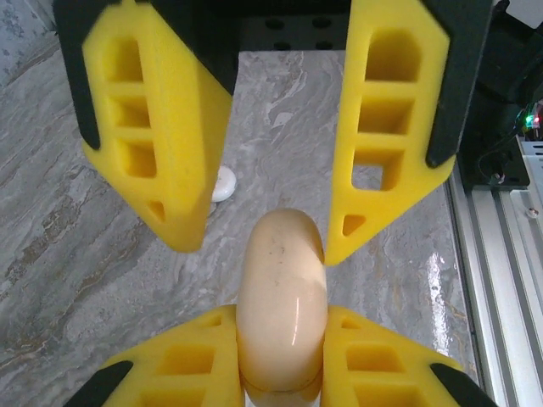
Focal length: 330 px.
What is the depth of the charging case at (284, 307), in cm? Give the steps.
Actual span ≈ 2.1 cm
Endpoints: (237, 307), (327, 307)
Apparent span = 327 - 237 = 90 px
Depth = focal length × actual span / apparent span = 330 × 2.1 / 90 = 7.7 cm
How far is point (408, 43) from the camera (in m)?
0.067
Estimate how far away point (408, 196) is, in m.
0.075
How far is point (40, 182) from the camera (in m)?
0.462
